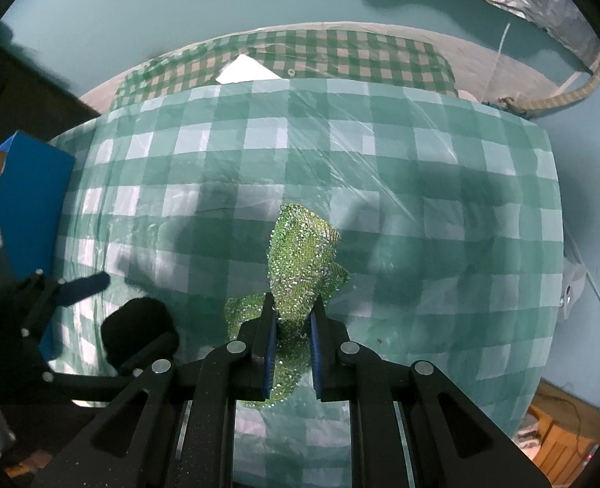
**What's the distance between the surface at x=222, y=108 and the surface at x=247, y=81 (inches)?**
Just about 1.4 in.

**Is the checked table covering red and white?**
No, it's green and white

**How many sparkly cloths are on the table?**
There is one sparkly cloth on the table.

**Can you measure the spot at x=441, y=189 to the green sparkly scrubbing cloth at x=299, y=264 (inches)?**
roughly 5.2 in

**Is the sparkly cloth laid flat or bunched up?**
Bunched up

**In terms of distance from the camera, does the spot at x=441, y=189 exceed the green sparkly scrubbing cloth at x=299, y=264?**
Yep.

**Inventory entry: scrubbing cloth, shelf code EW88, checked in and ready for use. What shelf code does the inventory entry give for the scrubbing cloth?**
EW88

